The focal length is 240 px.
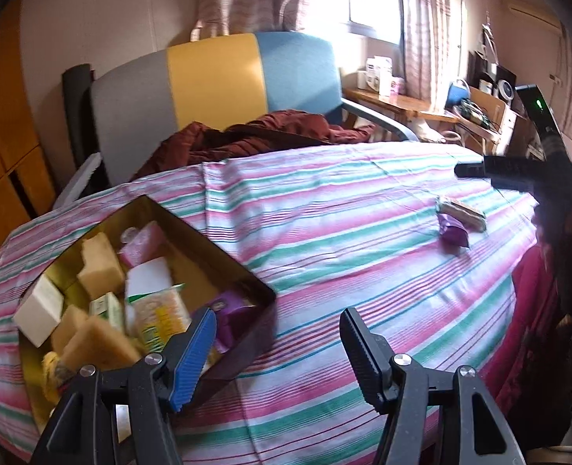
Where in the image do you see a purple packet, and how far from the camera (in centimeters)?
(455, 234), 28.9 centimeters

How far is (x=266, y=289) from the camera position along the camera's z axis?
0.19 m

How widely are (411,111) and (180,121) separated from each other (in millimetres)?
1016

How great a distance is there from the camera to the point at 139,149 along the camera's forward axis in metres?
0.84

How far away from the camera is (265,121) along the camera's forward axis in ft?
2.04

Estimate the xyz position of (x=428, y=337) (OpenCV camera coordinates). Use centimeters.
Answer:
(14.6, 10.4, 19.7)

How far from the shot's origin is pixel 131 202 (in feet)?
0.99

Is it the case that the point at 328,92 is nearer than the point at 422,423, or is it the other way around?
the point at 422,423

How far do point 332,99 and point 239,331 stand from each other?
111.2 centimetres

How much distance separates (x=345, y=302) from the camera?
0.772ft

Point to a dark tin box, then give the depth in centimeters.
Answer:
[240,271], 21.5 centimeters

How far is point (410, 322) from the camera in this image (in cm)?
21.3

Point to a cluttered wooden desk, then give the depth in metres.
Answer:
(396, 103), 1.005 metres

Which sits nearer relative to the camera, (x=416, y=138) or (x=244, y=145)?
(x=244, y=145)

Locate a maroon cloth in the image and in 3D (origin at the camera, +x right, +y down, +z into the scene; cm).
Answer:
[259,134], at (-6.8, -26.2, 60.3)

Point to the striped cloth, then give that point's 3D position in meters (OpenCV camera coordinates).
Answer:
(322, 216), at (0.052, -0.023, 0.344)

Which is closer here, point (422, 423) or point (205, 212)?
point (422, 423)

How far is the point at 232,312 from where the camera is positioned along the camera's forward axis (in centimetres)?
18.5

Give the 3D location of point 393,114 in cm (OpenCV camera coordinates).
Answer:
(52.9, -58.5, 99.8)

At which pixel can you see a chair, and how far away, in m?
(212, 79), 0.807 m

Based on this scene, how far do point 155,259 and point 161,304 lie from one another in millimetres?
95

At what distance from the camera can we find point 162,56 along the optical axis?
69.6 centimetres

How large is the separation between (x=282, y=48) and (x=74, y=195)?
99.8cm
